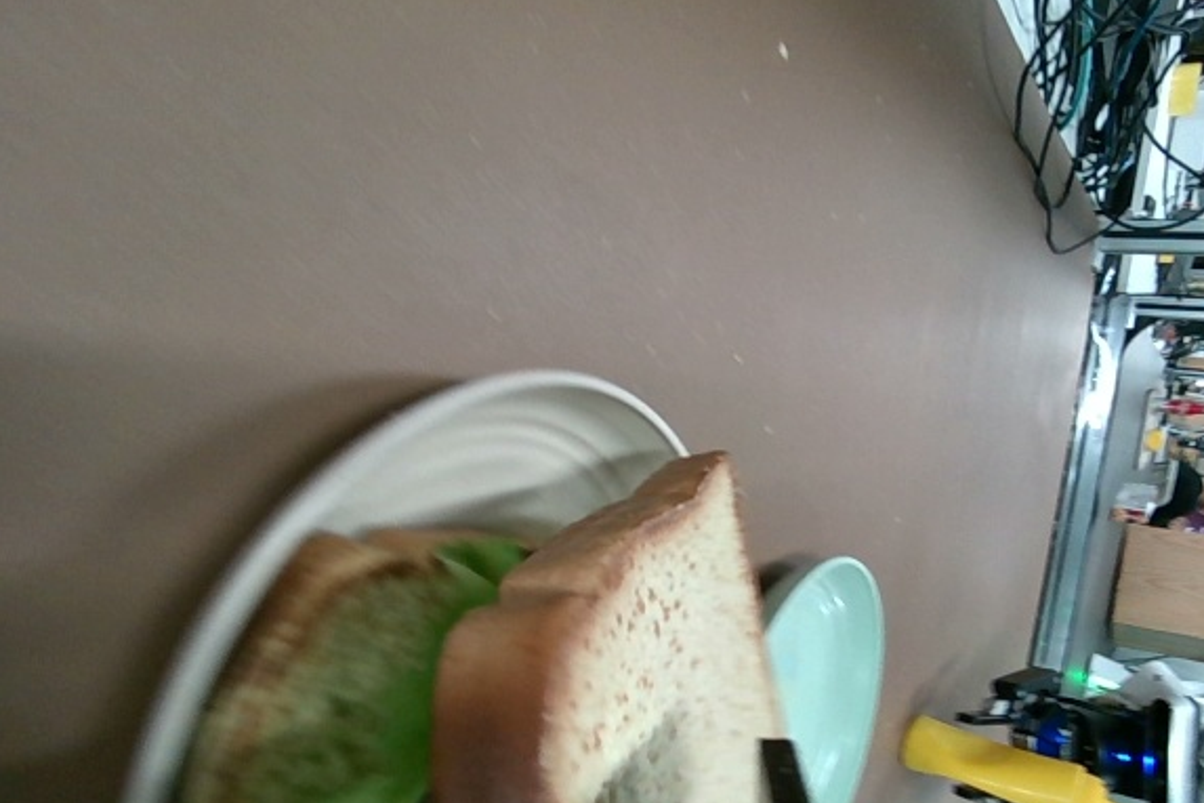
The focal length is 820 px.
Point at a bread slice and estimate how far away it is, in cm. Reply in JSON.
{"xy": [288, 734], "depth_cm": 16.6}
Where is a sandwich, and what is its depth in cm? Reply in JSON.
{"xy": [574, 698], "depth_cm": 12.2}
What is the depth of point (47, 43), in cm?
13.4
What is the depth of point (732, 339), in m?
0.339
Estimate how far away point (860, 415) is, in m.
0.482
